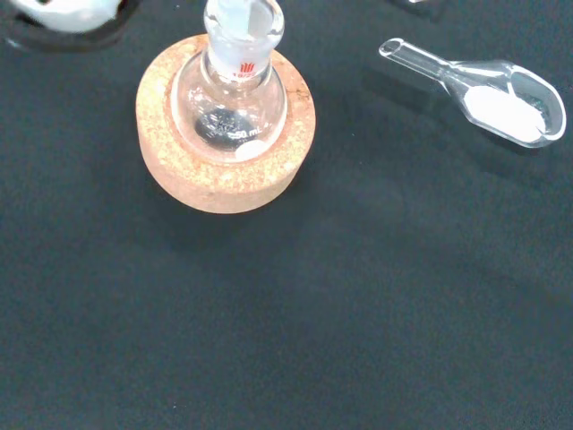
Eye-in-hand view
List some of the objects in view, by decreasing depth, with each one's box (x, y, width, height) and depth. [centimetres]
1. white powder: [464, 86, 82, 56], 29.7 cm
2. glass weighing funnel: [380, 39, 186, 109], 29.6 cm
3. glass weighing funnel: [0, 0, 142, 53], 26.6 cm
4. round cork ring: [136, 35, 180, 178], 22.9 cm
5. clear glass flask: [171, 0, 116, 163], 22.1 cm

